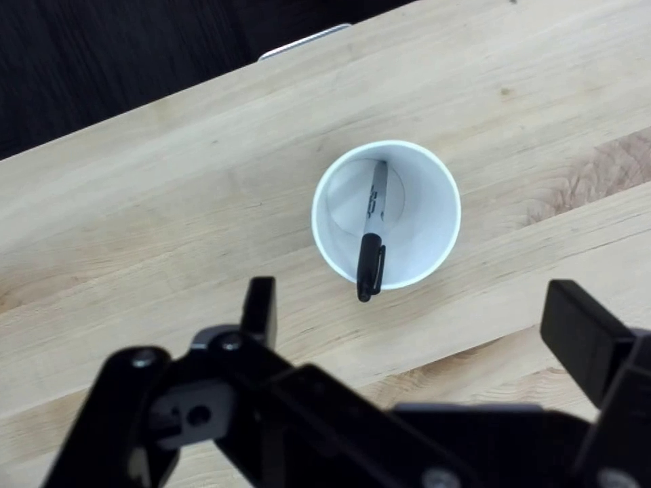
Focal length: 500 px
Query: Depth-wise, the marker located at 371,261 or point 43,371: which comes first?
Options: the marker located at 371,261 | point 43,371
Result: the marker located at 371,261
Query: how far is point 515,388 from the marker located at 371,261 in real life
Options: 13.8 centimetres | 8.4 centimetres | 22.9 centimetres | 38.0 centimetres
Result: 22.9 centimetres
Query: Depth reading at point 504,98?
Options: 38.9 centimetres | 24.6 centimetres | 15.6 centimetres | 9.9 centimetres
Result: 38.9 centimetres
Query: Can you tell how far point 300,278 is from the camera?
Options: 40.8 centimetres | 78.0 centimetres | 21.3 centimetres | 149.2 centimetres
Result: 40.8 centimetres
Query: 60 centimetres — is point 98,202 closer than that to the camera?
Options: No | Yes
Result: Yes
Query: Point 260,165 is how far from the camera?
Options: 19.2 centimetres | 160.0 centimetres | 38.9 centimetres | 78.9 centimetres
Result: 38.9 centimetres
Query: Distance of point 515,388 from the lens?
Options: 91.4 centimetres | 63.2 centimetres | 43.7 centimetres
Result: 43.7 centimetres
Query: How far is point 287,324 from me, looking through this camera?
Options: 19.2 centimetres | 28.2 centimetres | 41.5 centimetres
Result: 41.5 centimetres
